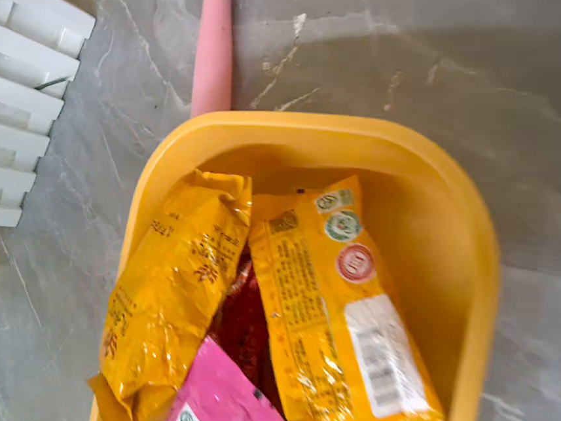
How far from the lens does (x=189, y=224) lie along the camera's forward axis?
17.9cm

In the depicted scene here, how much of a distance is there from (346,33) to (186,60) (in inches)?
4.56

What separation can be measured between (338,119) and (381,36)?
0.294 feet

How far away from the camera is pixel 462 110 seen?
0.211 m

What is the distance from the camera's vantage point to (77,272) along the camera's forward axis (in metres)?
0.337

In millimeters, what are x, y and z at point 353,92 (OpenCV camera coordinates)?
(36, -57, 237)

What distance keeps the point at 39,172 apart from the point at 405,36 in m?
0.328

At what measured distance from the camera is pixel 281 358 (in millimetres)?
173

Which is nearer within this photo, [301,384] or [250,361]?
[301,384]

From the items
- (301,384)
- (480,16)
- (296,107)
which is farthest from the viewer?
(296,107)

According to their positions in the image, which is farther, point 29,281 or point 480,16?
point 29,281

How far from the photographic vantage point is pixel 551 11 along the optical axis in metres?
0.199

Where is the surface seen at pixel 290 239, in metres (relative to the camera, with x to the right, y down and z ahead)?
(0.003, 0.012, 0.190)

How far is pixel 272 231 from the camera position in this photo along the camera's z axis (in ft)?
0.642

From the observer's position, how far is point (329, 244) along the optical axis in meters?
0.185

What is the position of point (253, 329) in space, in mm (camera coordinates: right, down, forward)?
(-13, 51, 201)

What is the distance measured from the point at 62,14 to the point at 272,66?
20.3 centimetres

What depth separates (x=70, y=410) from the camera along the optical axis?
0.321m

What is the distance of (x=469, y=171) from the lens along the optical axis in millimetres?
206

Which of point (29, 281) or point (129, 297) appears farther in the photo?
point (29, 281)

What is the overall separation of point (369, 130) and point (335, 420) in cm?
9.9

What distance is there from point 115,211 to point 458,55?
0.240 m

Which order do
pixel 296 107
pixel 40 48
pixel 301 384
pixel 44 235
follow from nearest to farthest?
pixel 301 384
pixel 296 107
pixel 40 48
pixel 44 235
